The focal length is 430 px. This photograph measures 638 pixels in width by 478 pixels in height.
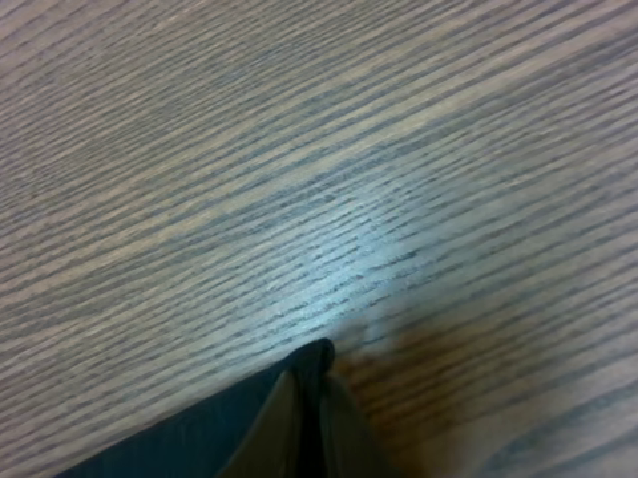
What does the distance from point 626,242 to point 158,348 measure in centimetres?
14.0

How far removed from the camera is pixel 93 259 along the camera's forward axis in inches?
5.75

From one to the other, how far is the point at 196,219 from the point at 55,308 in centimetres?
5.8

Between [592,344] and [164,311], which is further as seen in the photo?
[164,311]

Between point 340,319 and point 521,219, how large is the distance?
5.9cm

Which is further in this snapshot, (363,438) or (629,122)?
(629,122)

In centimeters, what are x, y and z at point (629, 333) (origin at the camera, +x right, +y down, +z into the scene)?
(8.1, 2.5, 11.3)

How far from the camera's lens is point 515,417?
11.4 cm

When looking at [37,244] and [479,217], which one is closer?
[479,217]

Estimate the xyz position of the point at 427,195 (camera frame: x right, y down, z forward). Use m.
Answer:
(0.032, -0.013, 0.130)

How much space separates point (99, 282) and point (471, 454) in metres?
0.13

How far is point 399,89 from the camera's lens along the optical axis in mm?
138

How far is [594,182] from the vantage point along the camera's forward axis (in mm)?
122

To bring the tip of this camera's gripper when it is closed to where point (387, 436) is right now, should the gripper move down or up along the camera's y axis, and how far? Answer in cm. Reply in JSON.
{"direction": "down", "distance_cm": 2.0}

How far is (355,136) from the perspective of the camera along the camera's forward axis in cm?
13.8

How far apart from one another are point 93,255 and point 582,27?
0.17m

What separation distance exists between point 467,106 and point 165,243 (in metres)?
0.11

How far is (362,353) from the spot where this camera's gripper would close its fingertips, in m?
0.03

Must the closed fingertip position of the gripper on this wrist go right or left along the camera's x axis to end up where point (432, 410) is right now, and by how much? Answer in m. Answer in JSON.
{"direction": "right", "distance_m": 0.033}

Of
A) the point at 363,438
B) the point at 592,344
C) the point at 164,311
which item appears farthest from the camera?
the point at 164,311

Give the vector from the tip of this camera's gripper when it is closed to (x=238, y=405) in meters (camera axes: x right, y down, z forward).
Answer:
(-0.021, 0.013, 0.027)

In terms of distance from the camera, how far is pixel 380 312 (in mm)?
126

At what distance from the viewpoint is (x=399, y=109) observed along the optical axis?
0.14m

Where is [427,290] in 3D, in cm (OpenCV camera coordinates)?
(3.1, 1.5, 12.5)

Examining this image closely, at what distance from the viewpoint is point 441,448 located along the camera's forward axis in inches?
4.57

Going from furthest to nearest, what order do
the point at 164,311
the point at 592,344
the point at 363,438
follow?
the point at 164,311 > the point at 592,344 > the point at 363,438

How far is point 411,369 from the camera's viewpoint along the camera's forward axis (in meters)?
0.12
